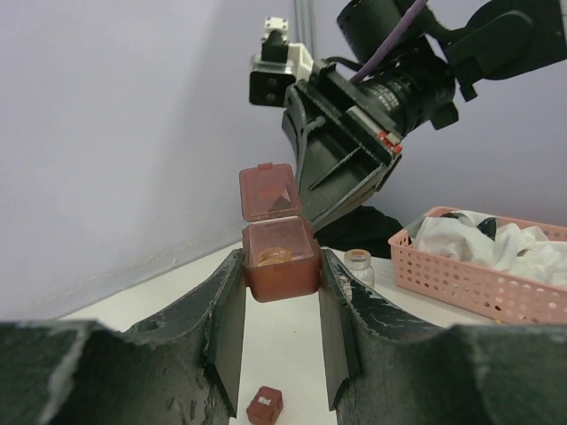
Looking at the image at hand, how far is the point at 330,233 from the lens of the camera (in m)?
0.77

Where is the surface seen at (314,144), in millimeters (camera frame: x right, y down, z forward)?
(20, -51, 260)

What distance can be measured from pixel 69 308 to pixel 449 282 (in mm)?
656

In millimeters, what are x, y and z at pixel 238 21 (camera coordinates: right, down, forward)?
(-111, -421, 759)

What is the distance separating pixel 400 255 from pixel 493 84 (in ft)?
1.19

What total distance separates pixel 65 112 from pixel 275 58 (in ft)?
1.51

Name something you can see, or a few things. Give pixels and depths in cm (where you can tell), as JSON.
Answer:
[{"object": "orange pill", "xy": [276, 255], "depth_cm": 12.8}, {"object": "small clear vial", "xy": [359, 264]}]

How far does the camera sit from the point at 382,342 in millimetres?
53

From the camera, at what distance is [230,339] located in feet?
0.32

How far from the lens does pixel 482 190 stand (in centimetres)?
69.2

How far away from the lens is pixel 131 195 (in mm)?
681

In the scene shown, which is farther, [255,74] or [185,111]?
[185,111]

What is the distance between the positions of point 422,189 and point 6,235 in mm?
802

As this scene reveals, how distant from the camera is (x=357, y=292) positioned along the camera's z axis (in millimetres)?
96

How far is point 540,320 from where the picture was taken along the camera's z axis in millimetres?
448

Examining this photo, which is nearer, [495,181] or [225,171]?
[495,181]

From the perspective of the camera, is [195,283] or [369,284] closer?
[369,284]

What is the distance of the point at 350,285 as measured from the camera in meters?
0.10
